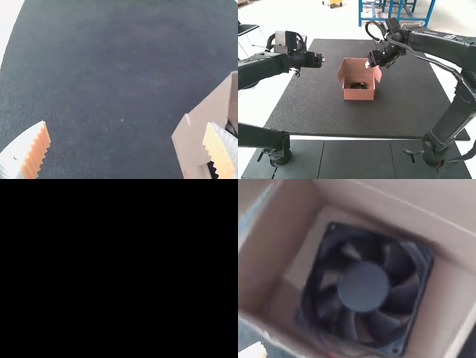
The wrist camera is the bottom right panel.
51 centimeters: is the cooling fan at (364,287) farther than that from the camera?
No.
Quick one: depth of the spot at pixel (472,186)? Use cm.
17.5 centimeters.
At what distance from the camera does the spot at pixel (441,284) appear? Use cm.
32.1 centimeters.
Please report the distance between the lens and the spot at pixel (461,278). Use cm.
31.9 centimeters.
